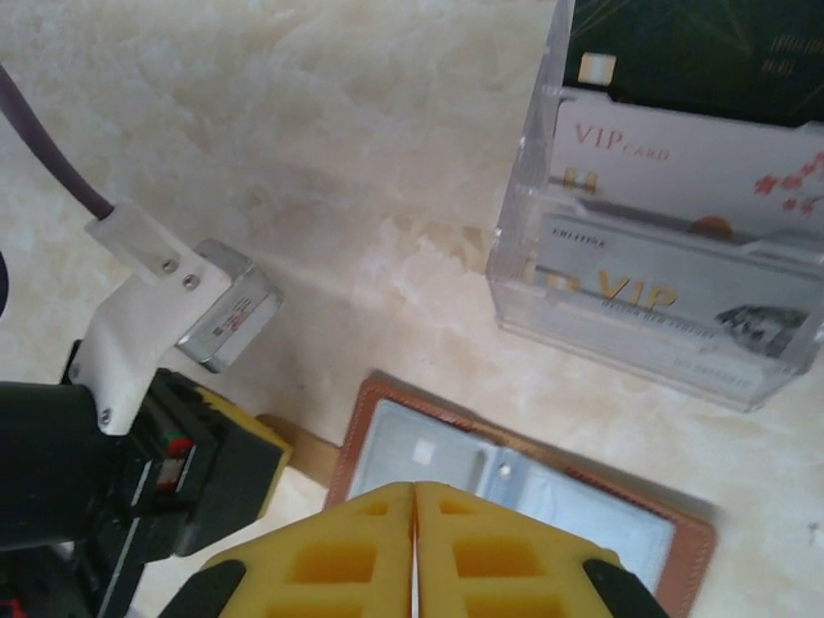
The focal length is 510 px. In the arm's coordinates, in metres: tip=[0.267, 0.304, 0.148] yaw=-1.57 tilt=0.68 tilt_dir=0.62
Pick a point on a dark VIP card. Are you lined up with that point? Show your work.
Dark VIP card: at (728, 58)
Spot straight below the gripper: (547, 420)
Offset right in the picture ≈ 0.066 m
Offset up in the picture ≈ 0.115 m
Picture right, in the arm's axes = (cos(yaw), sin(yaw)) = (cos(-1.57), sin(-1.57)) = (0.001, -1.000)
Picture up, in the arm's axes = (-sin(yaw), cos(yaw)) = (1.000, 0.001)
Move = offset right × picture right + offset up × picture up = 0.066 × (0.001, -1.000) + 0.115 × (1.000, 0.001) = (0.115, -0.066) m
New position = tip + move = (0.267, 0.304) + (0.115, -0.066) = (0.382, 0.238) m
Length of the move = √(0.115² + (-0.066)²) = 0.133 m
Lined up (within 0.02 m)? 0.133 ≥ 0.02, so no
